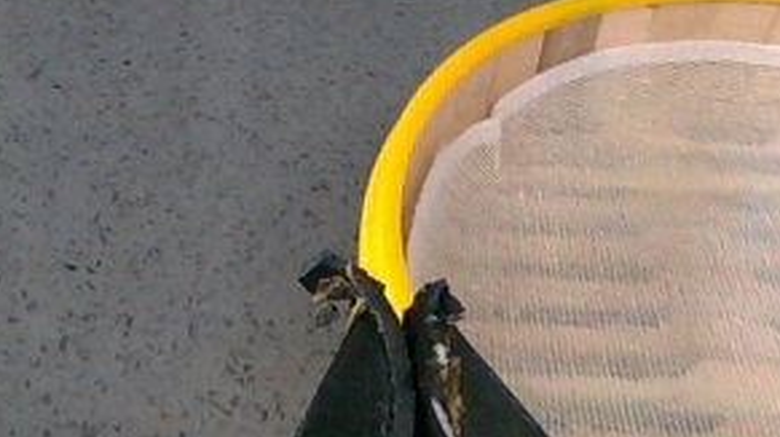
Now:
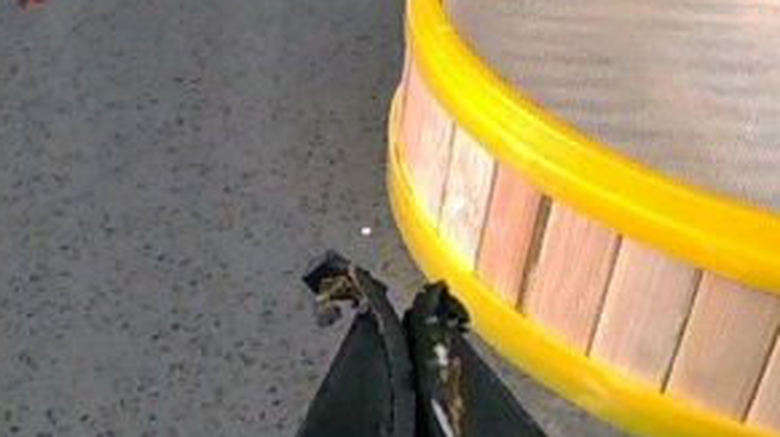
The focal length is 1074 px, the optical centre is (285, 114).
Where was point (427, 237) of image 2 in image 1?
out of view
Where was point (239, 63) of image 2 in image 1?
[152, 234]
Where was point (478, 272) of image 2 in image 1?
out of view
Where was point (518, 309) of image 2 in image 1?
out of view
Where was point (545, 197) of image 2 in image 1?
out of view
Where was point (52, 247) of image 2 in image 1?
out of view
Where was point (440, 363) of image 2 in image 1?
on the gripper
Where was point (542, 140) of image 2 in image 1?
out of view
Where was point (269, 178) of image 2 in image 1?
out of view
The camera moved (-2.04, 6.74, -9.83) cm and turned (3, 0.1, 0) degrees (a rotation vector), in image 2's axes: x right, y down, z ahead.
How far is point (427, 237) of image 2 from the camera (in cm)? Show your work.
Same point in image 1: out of view, so can't triangulate
Estimated depth ≈ 29.0 cm
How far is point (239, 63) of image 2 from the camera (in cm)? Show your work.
Same point in image 1: (152, 234)
Lens distortion: small
With the camera's turn undone = (152, 234) rotated by (-3, -0.1, 0) degrees = (149, 291)
Shift in y = 291 - 63 = 228 px
Pixels from centre = 291 - 114 = 177 px
Depth = (focal length × move down - pixels from centre × move ahead) / shift = (1074 × 6.74 - 177 × (-9.83)) / 228 = (7238.76 - (-1739.91)) / 228 = 8978.67 / 228 = 39.4 cm
